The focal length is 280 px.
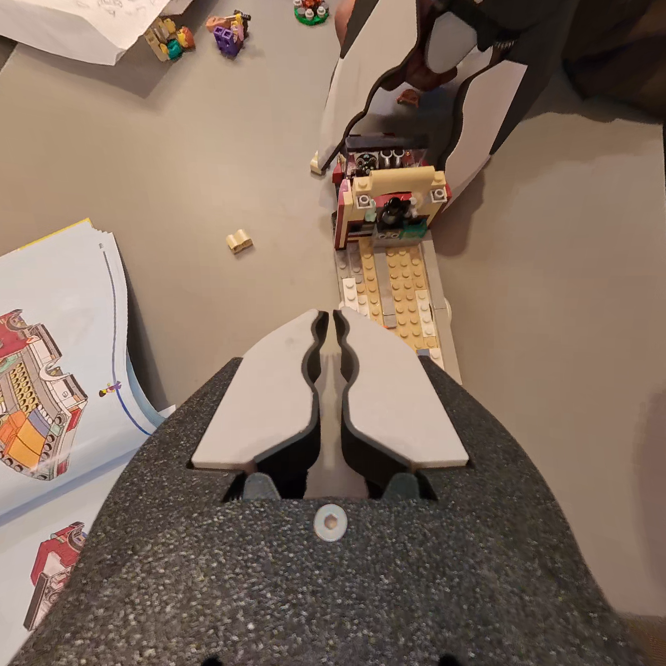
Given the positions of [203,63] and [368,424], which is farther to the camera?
[203,63]

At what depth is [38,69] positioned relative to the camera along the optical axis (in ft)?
0.78

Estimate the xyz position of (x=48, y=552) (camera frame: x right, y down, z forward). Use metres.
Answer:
(-0.160, 0.123, 0.157)

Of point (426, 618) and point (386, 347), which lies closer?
point (426, 618)

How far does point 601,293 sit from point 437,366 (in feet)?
0.69

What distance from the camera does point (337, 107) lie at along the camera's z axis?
16.5 centimetres

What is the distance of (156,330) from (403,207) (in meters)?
0.18

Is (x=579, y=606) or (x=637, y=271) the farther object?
(x=637, y=271)

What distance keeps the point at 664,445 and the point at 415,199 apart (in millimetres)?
233

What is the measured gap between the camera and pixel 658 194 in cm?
23.1

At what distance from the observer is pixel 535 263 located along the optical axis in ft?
0.70

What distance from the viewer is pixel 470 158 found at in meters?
0.17

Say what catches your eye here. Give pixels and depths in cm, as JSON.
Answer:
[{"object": "truck", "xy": [393, 281], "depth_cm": 18.2}, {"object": "loose tan brick", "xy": [239, 239], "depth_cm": 20.4}, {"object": "paper sheet", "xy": [72, 25], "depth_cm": 20.6}, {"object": "open instruction booklet", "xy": [61, 341], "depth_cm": 16.8}]

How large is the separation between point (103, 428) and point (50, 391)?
3.6cm

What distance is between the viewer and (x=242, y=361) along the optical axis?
0.305 ft

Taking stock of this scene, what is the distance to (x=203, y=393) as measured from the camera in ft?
0.27

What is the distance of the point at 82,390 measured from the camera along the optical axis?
5.69 inches

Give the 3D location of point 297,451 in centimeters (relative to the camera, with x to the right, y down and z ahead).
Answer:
(-0.9, 2.9, 6.9)
